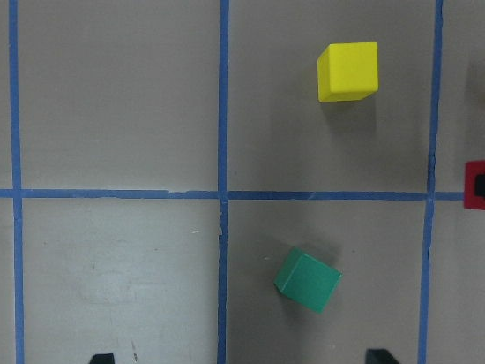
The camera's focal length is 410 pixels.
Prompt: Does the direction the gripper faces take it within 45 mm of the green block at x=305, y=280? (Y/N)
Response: N.

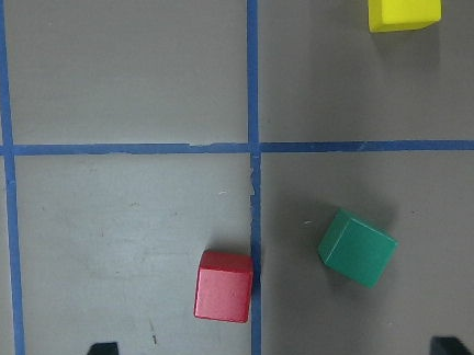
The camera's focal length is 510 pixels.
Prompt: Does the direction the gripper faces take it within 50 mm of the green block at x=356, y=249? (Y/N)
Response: N.

